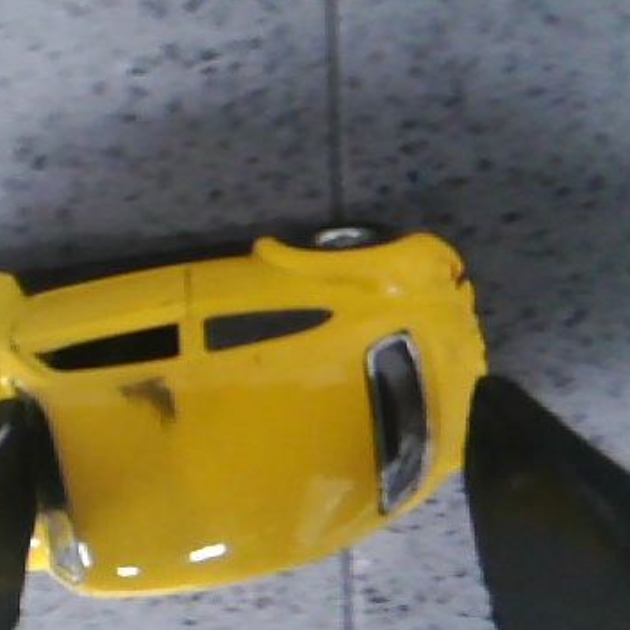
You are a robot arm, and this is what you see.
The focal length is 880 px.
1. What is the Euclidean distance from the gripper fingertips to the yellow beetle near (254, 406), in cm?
0.8
